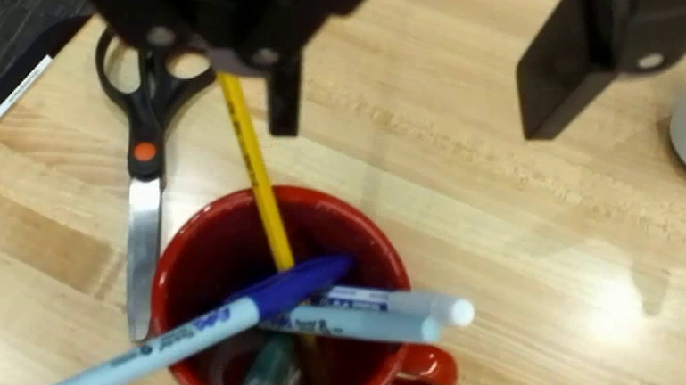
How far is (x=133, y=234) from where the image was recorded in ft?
1.045

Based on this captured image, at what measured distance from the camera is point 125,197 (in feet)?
1.072

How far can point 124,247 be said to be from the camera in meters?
0.316

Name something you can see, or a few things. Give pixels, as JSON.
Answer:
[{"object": "pale blue marker", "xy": [369, 324]}, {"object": "white-ended marker", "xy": [441, 307]}, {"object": "yellow pencil", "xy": [255, 169]}, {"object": "red mug", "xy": [351, 230]}, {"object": "light blue pen", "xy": [102, 382]}]

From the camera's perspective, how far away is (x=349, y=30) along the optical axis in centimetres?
39.8

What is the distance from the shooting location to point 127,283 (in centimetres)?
30.9
